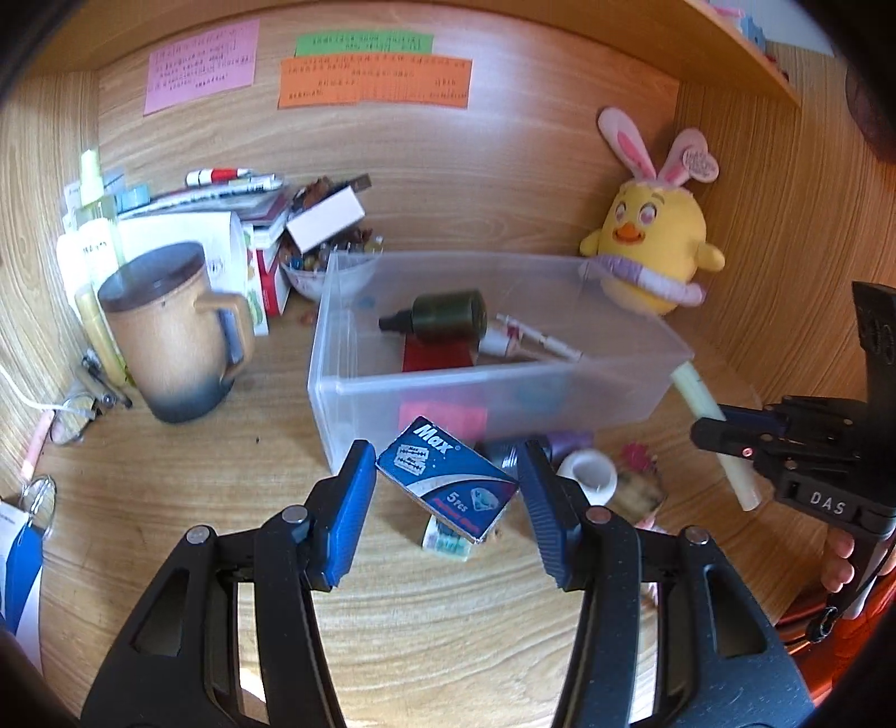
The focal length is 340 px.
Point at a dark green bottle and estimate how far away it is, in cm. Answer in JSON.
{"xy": [437, 317], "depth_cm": 27.5}
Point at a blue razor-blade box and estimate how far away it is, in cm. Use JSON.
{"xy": [455, 484], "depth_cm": 11.3}
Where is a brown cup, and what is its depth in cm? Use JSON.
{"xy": [160, 304], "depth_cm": 15.1}
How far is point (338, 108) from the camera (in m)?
0.283
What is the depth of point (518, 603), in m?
0.145
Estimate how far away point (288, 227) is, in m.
0.284
